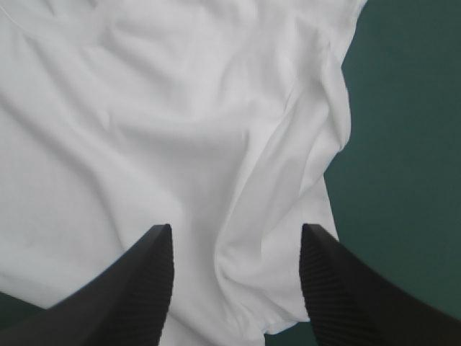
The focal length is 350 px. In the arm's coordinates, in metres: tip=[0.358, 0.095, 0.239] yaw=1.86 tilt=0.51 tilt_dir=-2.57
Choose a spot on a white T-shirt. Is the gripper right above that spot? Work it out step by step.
White T-shirt: pixel (194, 115)
Where the gripper would land: (261, 222)
Gap right in the image ≈ -0.050 m
Gap up in the image ≈ 0.081 m
Image right, in the arm's axes = (cos(yaw), sin(yaw)) = (cos(1.86), sin(1.86)) = (-0.285, 0.958)
Image up, in the arm's axes = (-sin(yaw), cos(yaw)) = (-0.958, -0.285)
Move = gap right × image right + gap up × image up = -0.050 × (-0.285, 0.958) + 0.081 × (-0.958, -0.285) = (-0.063, -0.071) m
Goal = tip + move = (0.358, 0.095) + (-0.063, -0.071) = (0.295, 0.024) m
Length of the move = √((-0.063)² + (-0.071)²) = 0.095 m
Lined up (within 0.02 m)? 0.095 ≥ 0.02, so no
